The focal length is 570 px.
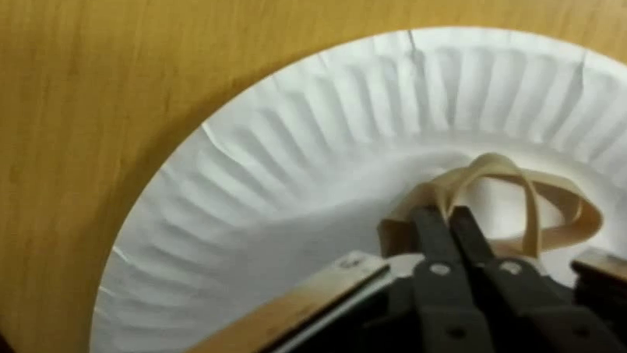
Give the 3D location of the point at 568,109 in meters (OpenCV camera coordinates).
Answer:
(0.075, -0.020, 0.165)

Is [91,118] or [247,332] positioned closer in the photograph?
[247,332]

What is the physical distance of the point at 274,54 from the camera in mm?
171

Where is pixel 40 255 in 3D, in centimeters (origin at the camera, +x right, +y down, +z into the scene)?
(-8.8, 2.6, 19.0)

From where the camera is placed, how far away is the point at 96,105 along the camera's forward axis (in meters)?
0.177

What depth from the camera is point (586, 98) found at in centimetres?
16.3

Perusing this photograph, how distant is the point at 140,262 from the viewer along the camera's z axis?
0.181 meters

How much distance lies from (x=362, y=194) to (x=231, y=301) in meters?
0.057

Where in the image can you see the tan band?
(533, 218)

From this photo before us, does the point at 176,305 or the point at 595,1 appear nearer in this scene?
the point at 595,1

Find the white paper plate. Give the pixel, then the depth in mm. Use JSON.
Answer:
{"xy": [254, 162], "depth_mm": 173}

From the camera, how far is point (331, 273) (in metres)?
0.122

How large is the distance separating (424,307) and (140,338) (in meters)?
0.119

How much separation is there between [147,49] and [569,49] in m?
0.122

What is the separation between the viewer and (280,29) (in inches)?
6.65

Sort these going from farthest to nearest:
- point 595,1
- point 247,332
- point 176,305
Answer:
point 176,305 > point 595,1 > point 247,332

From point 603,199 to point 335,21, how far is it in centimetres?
10.0

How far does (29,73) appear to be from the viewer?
0.175 m

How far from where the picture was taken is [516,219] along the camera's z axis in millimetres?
181

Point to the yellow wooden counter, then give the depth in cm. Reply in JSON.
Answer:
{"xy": [5, 100], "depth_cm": 17.7}
